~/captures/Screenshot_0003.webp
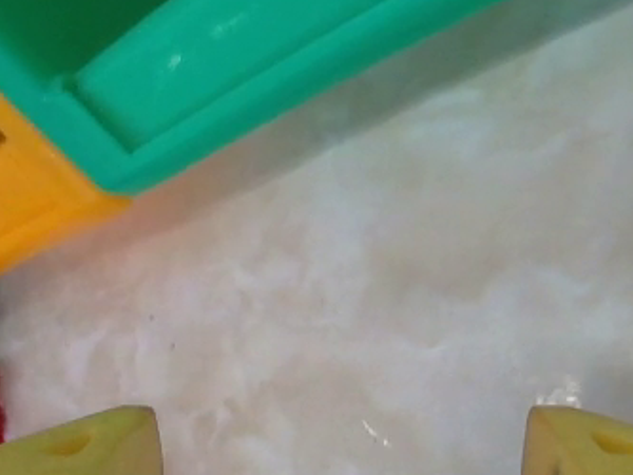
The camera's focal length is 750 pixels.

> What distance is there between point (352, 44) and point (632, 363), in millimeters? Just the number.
67
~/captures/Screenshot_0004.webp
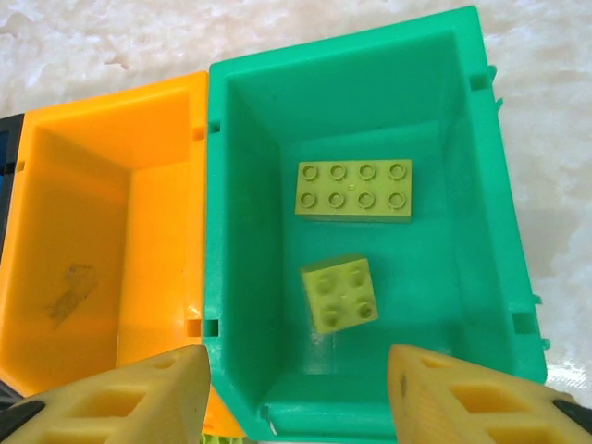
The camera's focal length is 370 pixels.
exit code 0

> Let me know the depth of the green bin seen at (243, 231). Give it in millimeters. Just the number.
170
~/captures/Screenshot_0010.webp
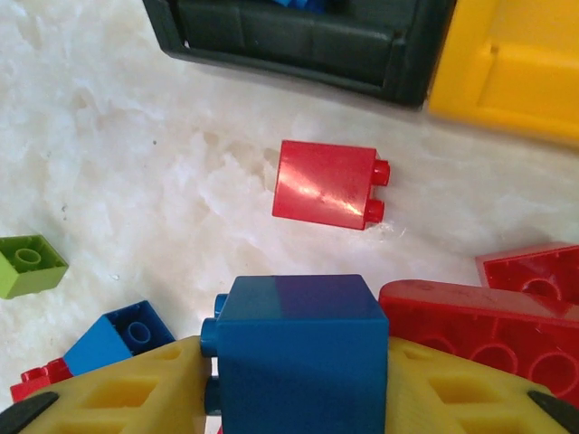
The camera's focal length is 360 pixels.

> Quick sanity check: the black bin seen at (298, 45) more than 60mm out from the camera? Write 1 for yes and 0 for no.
1
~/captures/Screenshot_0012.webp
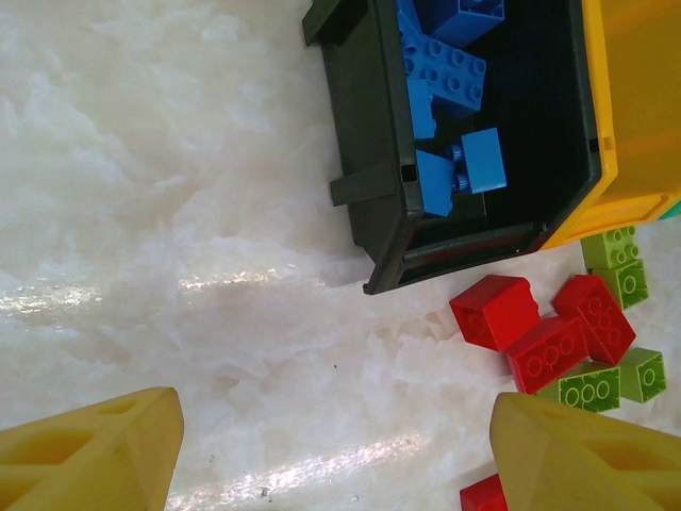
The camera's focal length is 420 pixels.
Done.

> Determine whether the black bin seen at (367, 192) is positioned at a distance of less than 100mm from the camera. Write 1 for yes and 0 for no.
0
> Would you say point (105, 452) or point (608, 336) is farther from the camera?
point (608, 336)
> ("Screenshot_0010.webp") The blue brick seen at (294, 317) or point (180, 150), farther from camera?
point (180, 150)
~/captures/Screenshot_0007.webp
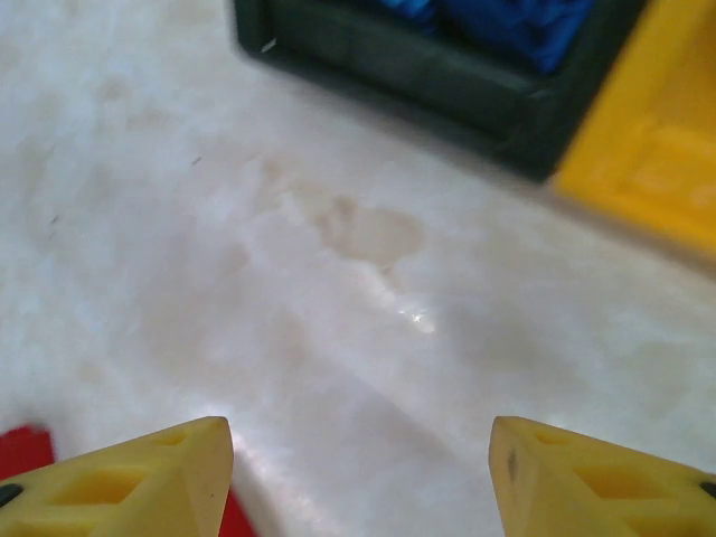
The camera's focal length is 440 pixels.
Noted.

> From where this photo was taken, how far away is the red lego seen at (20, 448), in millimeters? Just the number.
185
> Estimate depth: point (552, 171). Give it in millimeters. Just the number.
125
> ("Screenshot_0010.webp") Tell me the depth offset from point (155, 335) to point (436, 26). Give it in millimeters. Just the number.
-90
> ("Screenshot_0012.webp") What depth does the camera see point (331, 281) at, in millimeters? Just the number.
244
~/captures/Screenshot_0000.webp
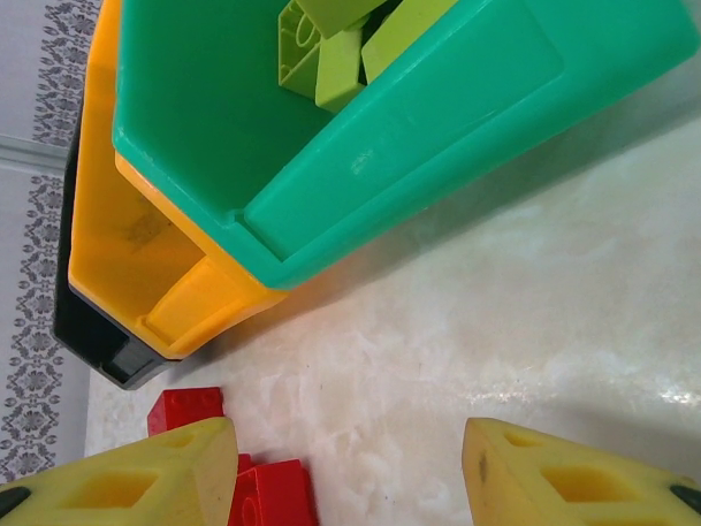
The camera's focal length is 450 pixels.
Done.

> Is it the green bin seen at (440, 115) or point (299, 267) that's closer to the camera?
green bin seen at (440, 115)
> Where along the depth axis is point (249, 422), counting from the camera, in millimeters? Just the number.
226
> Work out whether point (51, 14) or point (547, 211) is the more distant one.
point (51, 14)
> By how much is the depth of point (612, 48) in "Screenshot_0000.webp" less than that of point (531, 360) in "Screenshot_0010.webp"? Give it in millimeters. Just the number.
23
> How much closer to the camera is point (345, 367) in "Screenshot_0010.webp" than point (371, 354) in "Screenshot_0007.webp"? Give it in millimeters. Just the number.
88
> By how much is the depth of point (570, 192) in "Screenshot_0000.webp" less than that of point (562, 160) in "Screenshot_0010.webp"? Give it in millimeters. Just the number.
39
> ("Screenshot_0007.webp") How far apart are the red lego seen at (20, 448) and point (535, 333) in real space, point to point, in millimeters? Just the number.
214
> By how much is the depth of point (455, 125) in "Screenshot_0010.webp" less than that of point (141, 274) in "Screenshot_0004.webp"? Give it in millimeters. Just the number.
99
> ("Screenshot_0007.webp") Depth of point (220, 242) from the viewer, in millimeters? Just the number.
186
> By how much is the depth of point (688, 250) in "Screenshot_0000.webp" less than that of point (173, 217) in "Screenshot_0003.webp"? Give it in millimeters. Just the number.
122
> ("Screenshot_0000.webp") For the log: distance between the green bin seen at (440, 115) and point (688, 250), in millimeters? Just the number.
53
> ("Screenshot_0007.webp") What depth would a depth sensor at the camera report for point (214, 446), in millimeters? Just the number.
83
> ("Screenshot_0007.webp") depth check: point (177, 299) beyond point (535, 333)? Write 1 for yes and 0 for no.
1
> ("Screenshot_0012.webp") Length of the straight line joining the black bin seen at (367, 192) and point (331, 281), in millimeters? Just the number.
67
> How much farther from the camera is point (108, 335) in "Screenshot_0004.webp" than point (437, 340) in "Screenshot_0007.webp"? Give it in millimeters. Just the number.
81
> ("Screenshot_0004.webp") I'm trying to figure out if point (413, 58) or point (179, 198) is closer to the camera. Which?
point (413, 58)
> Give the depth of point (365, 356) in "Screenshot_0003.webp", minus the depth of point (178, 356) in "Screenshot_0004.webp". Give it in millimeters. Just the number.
72
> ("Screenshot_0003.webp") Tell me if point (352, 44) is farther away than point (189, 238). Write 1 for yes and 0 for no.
0
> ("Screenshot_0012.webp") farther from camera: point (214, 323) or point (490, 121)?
point (490, 121)
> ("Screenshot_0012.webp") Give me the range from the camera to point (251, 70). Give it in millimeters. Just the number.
224
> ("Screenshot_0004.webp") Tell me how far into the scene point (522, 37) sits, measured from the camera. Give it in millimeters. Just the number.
213
